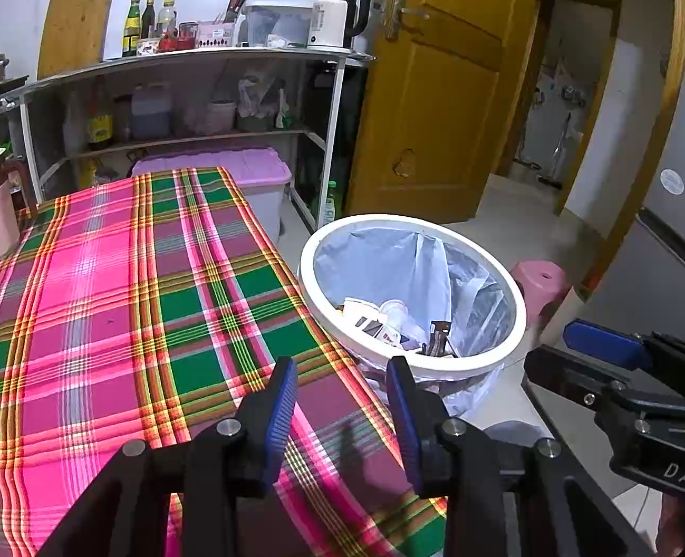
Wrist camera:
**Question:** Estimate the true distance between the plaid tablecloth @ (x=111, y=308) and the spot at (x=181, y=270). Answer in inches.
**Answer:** 3.2 in

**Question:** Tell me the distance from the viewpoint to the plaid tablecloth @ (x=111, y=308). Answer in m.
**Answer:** 0.238 m

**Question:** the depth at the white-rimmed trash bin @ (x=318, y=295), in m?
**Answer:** 0.275 m

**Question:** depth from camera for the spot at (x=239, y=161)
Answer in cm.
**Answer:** 102.2 cm

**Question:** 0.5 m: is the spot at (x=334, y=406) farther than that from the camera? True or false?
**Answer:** False

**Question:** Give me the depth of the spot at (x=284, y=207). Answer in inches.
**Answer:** 58.2 in

